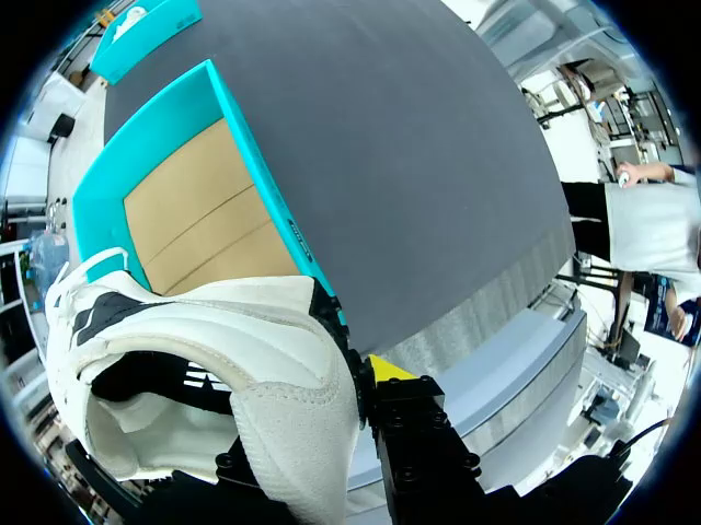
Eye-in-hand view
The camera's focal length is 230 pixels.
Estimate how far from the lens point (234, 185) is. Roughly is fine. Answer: approximately 30 centimetres
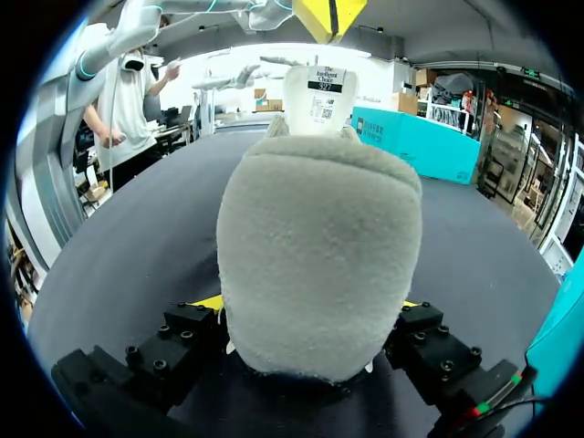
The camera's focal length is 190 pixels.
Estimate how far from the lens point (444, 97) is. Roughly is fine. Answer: approximately 217 centimetres
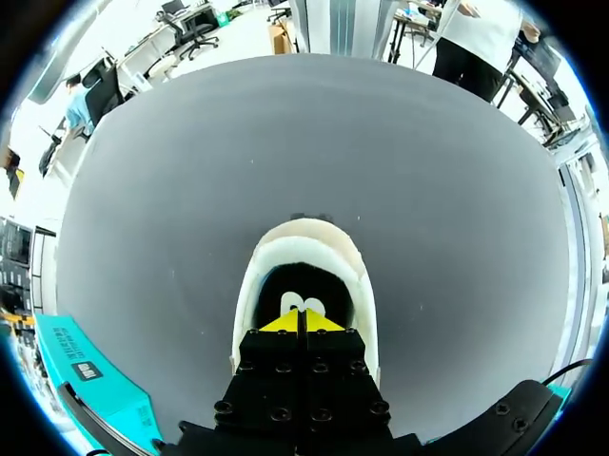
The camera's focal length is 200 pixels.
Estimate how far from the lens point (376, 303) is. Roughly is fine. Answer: approximately 18 centimetres
